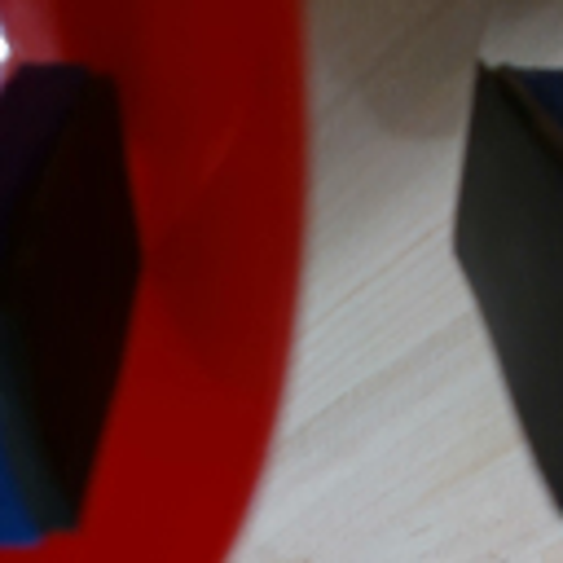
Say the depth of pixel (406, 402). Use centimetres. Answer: Estimated at 10.9 cm.
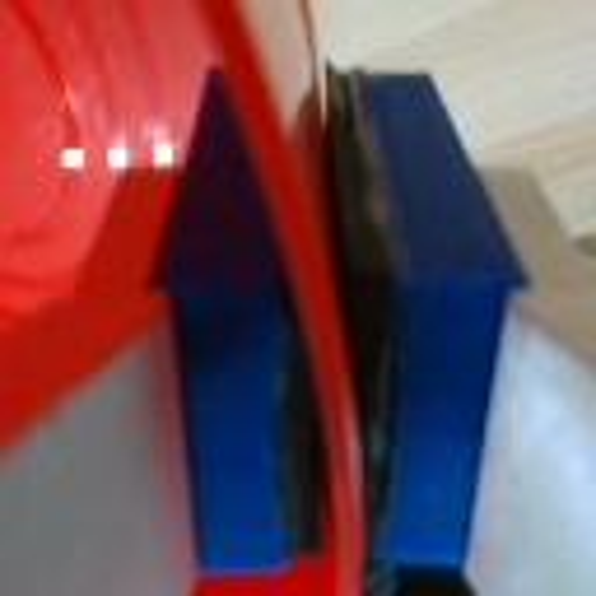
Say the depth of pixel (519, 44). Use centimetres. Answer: Estimated at 33.9 cm.
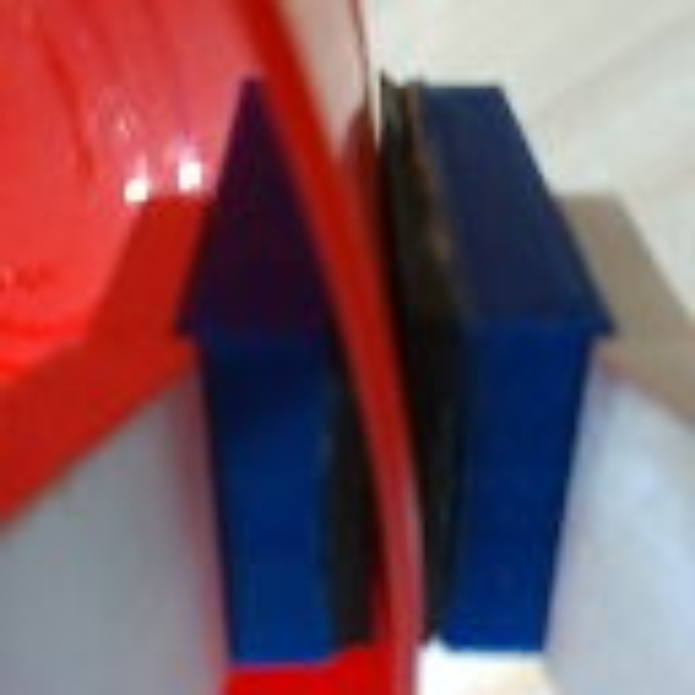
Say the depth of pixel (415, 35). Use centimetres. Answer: Estimated at 15.1 cm.
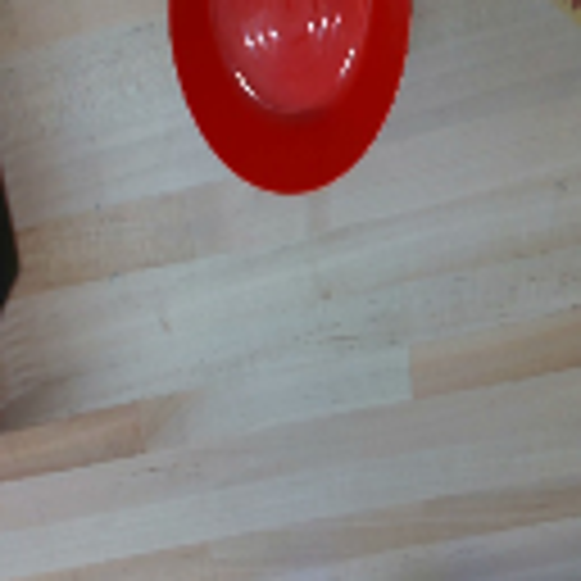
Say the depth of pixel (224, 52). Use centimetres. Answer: Estimated at 30.9 cm.
